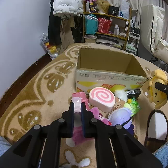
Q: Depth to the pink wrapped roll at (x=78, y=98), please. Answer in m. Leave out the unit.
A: 0.239
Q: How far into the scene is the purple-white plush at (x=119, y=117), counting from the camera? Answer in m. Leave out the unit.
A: 0.183
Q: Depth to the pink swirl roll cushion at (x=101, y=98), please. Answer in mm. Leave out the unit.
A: 216
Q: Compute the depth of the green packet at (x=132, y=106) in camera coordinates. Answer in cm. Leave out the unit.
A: 22.5
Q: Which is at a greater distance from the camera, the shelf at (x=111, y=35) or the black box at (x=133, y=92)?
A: shelf
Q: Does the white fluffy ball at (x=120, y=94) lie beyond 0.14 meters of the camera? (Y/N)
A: Y
